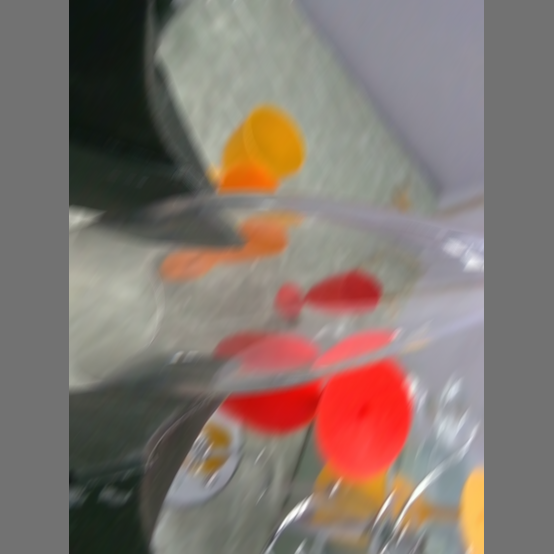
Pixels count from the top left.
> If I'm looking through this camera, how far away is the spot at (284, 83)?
72.0 cm
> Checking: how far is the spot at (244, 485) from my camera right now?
52.6 cm
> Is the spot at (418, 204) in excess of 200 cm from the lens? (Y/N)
N
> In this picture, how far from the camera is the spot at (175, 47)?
59.0 cm
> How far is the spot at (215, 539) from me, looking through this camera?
48.4 cm
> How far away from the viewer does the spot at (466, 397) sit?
66.1 cm
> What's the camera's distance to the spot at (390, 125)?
93.6 cm
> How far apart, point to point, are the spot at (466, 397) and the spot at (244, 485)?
42.6 cm
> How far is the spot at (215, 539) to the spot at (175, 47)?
71.3 cm
